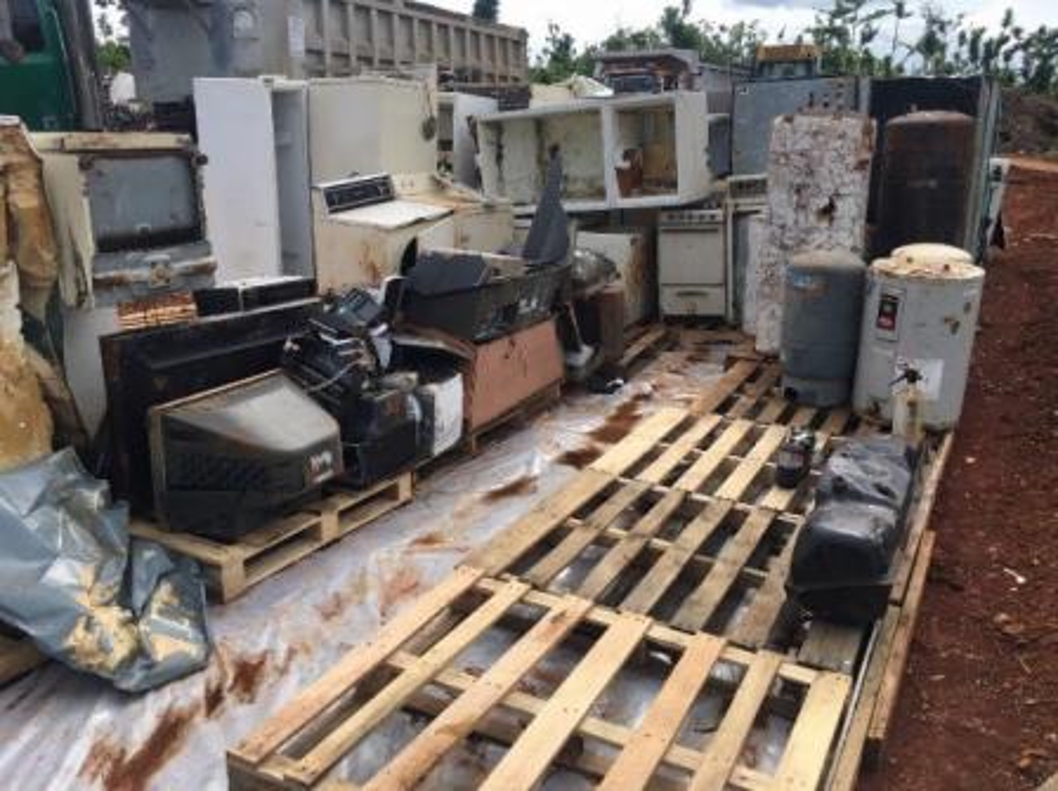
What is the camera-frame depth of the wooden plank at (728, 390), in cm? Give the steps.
Edges: (696, 414), (753, 360)
True size across the line of sight ≈ 40.2 cm
Apparent size = √((753 - 696)² + (414 - 360)²) = 79 px
Focal length ≈ 960 px
Depth = focal length · true size / apparent size = 960 · 40.2 / 79 = 488.5 cm
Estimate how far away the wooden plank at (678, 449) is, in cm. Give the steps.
Edges: (645, 481), (717, 415)
True size across the line of sight ≈ 40.8 cm
Apparent size = √((717 - 645)² + (481 - 415)²) = 98 px
Depth = focal length · true size / apparent size = 960 · 40.8 / 98 = 399.7 cm
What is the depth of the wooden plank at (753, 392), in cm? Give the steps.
Edges: (776, 366), (731, 417)
True size across the line of sight ≈ 34.8 cm
Apparent size = √((776 - 731)² + (417 - 366)²) = 68 px
Depth = focal length · true size / apparent size = 960 · 34.8 / 68 = 491.3 cm
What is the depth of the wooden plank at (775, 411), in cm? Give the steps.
Edges: (783, 396), (762, 423)
True size across the line of sight ≈ 16.5 cm
Apparent size = √((783 - 762)² + (423 - 396)²) = 34 px
Depth = focal length · true size / apparent size = 960 · 16.5 / 34 = 465.9 cm
